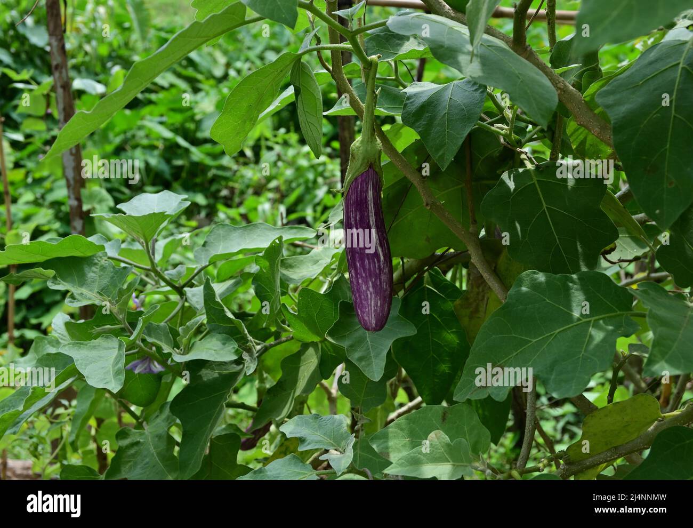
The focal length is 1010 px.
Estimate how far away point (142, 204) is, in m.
1.205
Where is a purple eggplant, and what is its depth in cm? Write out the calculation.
Position in the image: (367, 250)
Opposite edges: (363, 172), (374, 331)
Size in pixels = √((374 − 363)² + (331 − 172)²) = 159 px
Physical size ≈ 14.4 cm
Distance = focal length × physical size ÷ size in pixels = 1010 × 14.4 ÷ 159 = 91.5 cm
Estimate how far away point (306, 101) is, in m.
0.977
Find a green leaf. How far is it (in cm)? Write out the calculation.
Position in the image: (550, 334)
Opposite edges: (454, 391), (630, 295)
Size in pixels = √((630 − 454)² + (391 − 295)²) = 200 px
Physical size ≈ 17.4 cm
Distance = focal length × physical size ÷ size in pixels = 1010 × 17.4 ÷ 200 = 87.9 cm
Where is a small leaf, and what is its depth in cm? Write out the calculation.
Position in the image: (308, 105)
Opposite edges: (299, 59), (317, 157)
Size in pixels = √((317 − 299)² + (157 − 59)²) = 100 px
Physical size ≈ 9.7 cm
Distance = focal length × physical size ÷ size in pixels = 1010 × 9.7 ÷ 100 = 98.0 cm
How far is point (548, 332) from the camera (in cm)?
87.3
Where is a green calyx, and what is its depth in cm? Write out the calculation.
Position in the image: (367, 138)
Opposite edges: (345, 194), (376, 56)
Size in pixels = √((376 − 345)² + (194 − 56)²) = 141 px
Physical size ≈ 12.7 cm
Distance = focal length × physical size ÷ size in pixels = 1010 × 12.7 ÷ 141 = 91.0 cm
